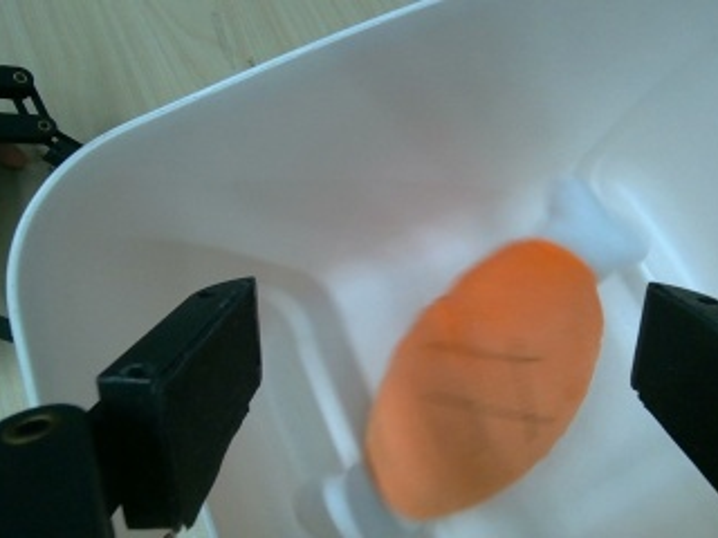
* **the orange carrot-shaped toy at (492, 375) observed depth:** 19 cm.
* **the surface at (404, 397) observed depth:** 20 cm.
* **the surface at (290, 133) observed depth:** 15 cm.
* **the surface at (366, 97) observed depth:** 15 cm.
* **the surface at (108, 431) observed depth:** 7 cm.
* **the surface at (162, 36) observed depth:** 32 cm.
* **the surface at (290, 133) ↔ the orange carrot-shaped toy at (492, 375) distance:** 12 cm.
